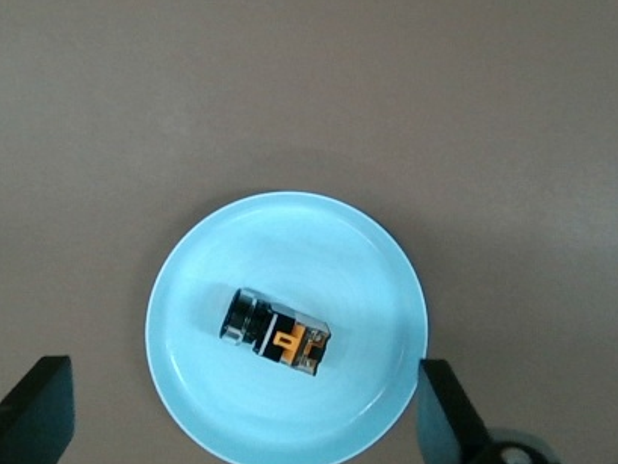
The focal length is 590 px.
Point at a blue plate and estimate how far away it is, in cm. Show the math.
Position in the image: (322, 260)
Opposite edges: (145, 332), (426, 332)
Apparent span = 426 − 145 = 281 px
Actual span ≈ 18.8 cm
Distance from the camera = focal length × actual span ÷ apparent span = 590 × 18.8 ÷ 281 = 39.5 cm
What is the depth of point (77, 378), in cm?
40.2
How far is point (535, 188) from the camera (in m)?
0.415
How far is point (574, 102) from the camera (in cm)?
41.8
